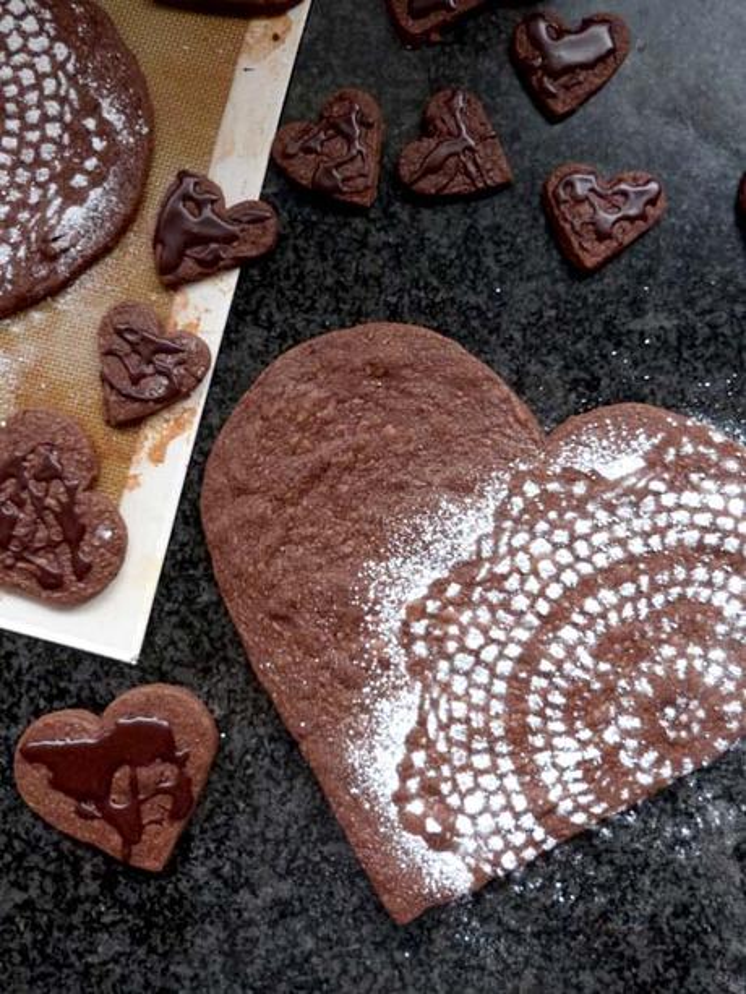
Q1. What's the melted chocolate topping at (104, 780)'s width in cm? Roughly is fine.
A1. 5 cm

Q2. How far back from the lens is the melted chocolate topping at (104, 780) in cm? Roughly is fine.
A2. 57 cm

